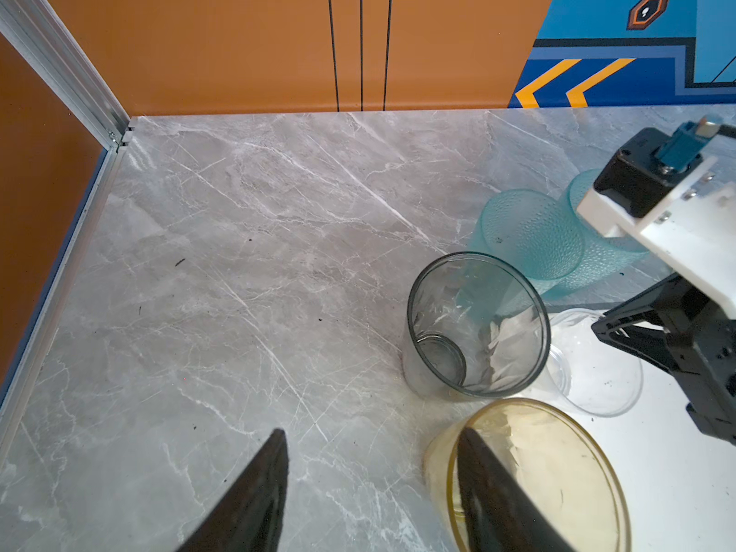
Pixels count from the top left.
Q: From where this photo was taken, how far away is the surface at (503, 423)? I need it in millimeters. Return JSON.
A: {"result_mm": 160}
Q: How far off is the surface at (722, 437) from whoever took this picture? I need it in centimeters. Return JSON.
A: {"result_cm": 16}
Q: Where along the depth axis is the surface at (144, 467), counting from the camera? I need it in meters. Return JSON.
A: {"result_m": 0.27}
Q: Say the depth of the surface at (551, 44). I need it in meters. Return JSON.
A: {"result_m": 0.42}
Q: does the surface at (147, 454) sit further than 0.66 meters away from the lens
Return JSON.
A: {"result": false}
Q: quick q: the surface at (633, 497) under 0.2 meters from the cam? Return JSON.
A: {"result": false}
